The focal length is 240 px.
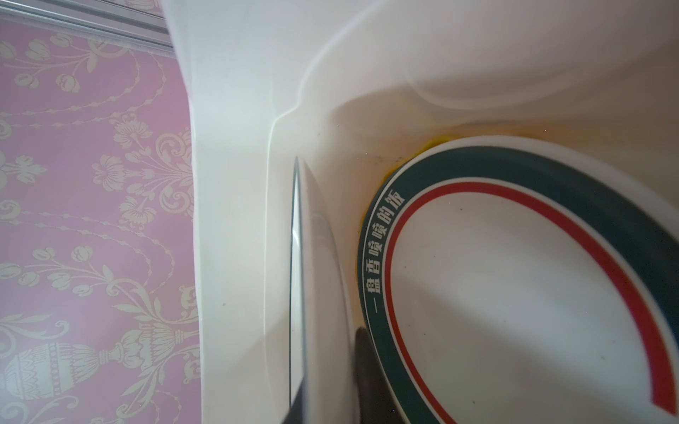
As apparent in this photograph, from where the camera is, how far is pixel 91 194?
36.5 cm

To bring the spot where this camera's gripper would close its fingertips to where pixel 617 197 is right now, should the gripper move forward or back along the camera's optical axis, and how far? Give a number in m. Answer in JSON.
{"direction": "back", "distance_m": 0.019}

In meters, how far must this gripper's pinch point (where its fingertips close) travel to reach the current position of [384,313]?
0.10

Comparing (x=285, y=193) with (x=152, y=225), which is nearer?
(x=285, y=193)

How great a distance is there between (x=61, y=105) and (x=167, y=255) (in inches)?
9.80

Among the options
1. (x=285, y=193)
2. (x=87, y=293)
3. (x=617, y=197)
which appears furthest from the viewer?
(x=87, y=293)

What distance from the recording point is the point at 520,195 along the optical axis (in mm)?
100

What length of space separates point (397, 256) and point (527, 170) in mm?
93

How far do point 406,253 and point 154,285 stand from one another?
1.517 ft

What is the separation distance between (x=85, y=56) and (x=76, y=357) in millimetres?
430

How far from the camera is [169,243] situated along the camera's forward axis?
42.2cm

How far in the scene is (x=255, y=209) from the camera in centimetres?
18.6

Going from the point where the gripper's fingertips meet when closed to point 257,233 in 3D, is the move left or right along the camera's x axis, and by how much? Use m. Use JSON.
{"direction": "left", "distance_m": 0.066}

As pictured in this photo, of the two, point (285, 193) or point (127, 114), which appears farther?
point (127, 114)

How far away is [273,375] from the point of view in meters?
0.20

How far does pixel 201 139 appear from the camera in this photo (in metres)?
0.16

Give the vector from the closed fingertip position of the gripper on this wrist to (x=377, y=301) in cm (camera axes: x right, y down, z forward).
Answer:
(3.0, 2.2, 10.0)

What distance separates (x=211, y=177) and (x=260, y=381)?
0.16 m

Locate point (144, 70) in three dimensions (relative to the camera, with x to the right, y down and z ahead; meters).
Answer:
(-0.318, -0.205, 0.383)

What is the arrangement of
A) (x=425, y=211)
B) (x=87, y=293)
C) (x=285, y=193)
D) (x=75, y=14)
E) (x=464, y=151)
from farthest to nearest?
1. (x=87, y=293)
2. (x=75, y=14)
3. (x=285, y=193)
4. (x=425, y=211)
5. (x=464, y=151)

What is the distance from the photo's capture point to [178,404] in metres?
0.45

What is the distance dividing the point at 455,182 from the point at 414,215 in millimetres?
36

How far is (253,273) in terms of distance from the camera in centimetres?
19.5

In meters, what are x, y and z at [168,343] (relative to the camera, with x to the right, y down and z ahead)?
(-0.317, 0.235, 0.435)

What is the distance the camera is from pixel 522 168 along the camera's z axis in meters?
0.10

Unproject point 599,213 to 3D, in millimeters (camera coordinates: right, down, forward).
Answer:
(87, 2, 80)
